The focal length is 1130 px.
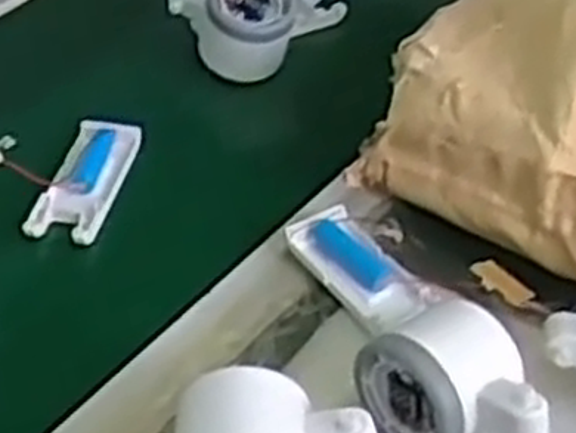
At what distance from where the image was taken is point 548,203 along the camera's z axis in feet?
1.94

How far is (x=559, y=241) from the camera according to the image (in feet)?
1.94

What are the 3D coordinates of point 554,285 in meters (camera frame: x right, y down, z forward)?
(0.136, 0.036, 0.599)

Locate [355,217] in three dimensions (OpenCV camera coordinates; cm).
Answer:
(3.7, 0.1, 63.4)

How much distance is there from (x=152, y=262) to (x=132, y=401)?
0.386 feet

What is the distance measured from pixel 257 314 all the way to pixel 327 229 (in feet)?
0.20

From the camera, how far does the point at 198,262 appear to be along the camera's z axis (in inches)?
25.65

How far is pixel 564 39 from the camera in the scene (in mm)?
616

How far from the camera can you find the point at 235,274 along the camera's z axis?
606 mm

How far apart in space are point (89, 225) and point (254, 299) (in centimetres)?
10.8

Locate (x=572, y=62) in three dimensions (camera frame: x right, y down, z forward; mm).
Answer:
(147, -80, 607)

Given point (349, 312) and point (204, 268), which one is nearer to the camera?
point (349, 312)

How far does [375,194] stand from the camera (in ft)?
2.12

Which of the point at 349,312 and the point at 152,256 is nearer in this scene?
the point at 349,312

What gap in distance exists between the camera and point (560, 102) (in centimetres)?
59.9

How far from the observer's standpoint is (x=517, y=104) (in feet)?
2.00

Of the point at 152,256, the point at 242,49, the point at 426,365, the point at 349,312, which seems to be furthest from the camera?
the point at 242,49

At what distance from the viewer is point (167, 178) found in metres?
0.68

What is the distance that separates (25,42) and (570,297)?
1.304ft

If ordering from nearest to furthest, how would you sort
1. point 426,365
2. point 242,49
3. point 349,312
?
1. point 426,365
2. point 349,312
3. point 242,49

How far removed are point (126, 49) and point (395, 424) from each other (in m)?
0.35

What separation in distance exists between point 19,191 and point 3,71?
0.14 meters

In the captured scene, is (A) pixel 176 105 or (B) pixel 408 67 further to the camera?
(A) pixel 176 105
